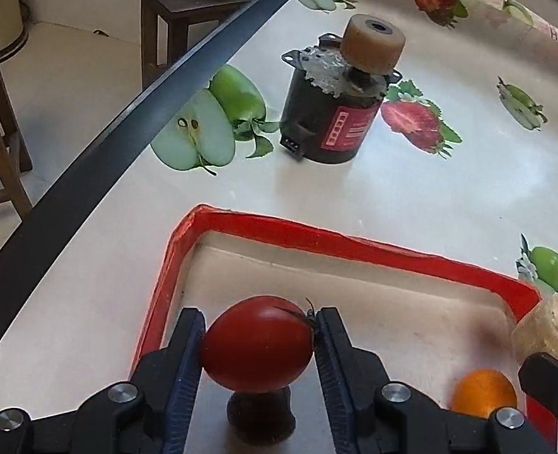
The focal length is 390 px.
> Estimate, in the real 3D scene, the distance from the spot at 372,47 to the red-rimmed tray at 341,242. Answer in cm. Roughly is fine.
10
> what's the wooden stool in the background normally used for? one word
sitting
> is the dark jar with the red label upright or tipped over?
The jar is standing upright.
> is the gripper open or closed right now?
closed around an object
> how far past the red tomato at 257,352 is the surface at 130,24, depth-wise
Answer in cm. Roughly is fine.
132
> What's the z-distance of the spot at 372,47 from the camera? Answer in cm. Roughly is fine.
18
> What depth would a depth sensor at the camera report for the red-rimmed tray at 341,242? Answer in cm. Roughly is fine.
18
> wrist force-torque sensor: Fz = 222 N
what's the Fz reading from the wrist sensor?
The wrist sensor reads an Fz of 222 N.
